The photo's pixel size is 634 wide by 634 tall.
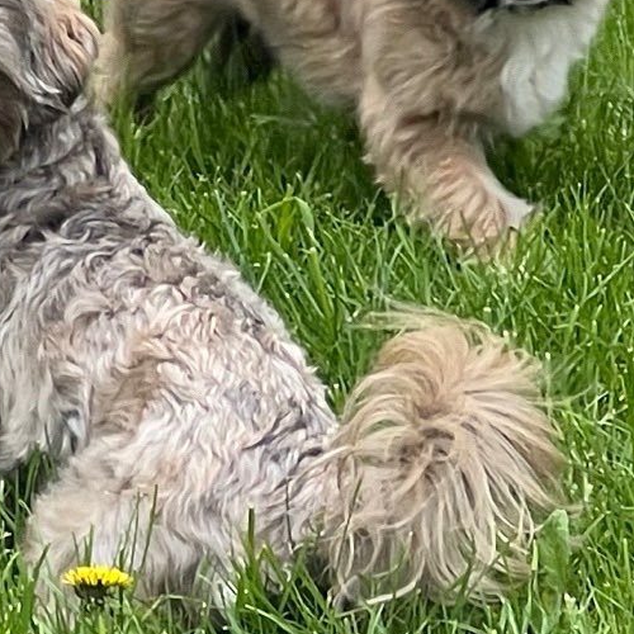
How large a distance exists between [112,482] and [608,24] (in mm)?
2240

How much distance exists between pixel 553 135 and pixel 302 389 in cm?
169

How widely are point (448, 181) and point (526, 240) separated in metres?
0.44

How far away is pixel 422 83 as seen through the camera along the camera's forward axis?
15.3 ft

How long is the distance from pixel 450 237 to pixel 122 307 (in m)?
1.07

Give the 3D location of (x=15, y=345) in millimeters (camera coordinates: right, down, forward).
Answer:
(-439, 42, 3447)

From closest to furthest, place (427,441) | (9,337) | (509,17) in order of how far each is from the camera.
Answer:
1. (427,441)
2. (9,337)
3. (509,17)

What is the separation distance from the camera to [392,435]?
2.94m

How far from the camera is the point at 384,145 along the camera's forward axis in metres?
4.67

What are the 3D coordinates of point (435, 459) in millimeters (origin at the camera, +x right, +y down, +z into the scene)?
(143, 173, 2893)

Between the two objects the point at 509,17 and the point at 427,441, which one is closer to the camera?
the point at 427,441

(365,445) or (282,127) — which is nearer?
(365,445)

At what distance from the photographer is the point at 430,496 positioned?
2889mm

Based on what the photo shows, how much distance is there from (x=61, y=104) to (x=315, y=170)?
135cm

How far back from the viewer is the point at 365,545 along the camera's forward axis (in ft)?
9.79

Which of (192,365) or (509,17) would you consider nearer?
(192,365)

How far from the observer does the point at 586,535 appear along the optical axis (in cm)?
324

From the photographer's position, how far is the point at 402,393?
2.97 meters

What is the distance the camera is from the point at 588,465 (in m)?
3.43

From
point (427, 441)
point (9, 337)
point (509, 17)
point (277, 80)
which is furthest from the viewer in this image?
point (277, 80)

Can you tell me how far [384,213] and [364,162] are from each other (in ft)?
0.73

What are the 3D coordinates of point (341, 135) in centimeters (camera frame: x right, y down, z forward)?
(5, -39, 509)

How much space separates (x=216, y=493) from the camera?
10.3 ft
